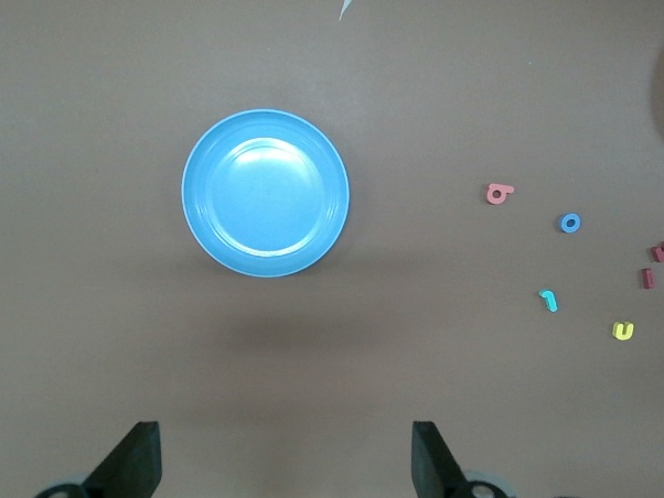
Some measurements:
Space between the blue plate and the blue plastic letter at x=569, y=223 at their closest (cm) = 27.6
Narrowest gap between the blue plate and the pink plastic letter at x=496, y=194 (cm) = 17.4
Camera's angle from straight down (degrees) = 11
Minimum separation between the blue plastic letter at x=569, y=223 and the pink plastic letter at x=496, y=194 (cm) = 7.7
